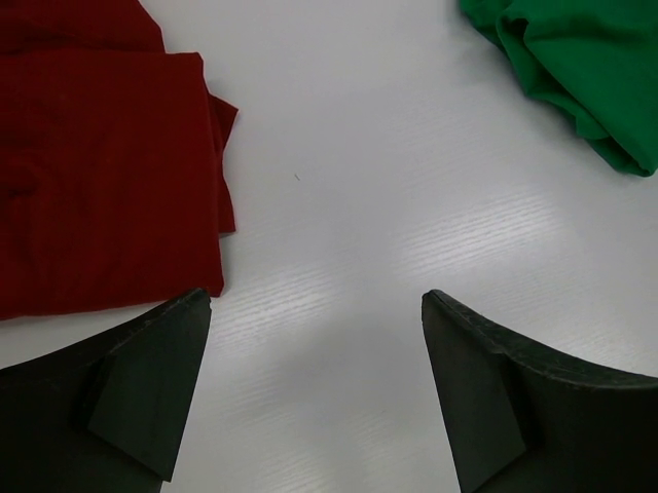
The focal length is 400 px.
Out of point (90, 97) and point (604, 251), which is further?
point (604, 251)

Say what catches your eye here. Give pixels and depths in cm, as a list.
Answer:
- red t-shirt (104, 175): 27.2 cm
- bright green t-shirt (586, 62): 32.0 cm

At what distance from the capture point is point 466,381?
10.8cm

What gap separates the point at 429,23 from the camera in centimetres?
37.1

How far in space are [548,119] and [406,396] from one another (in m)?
0.273

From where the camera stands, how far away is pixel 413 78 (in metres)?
0.361

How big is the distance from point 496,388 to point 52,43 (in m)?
0.341

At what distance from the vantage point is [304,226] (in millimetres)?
333

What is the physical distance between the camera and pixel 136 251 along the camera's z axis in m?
0.278

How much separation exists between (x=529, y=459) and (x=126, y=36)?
13.79 inches

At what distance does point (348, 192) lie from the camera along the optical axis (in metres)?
0.340

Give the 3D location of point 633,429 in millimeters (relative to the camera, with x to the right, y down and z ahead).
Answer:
(39, 23, 52)

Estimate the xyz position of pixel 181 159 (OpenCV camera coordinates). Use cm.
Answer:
(-10.8, -6.7, 28.7)

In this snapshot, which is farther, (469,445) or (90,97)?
(90,97)

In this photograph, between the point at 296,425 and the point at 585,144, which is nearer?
the point at 296,425

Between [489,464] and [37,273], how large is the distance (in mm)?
289

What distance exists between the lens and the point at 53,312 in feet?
0.898

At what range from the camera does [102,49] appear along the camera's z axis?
28.3 centimetres
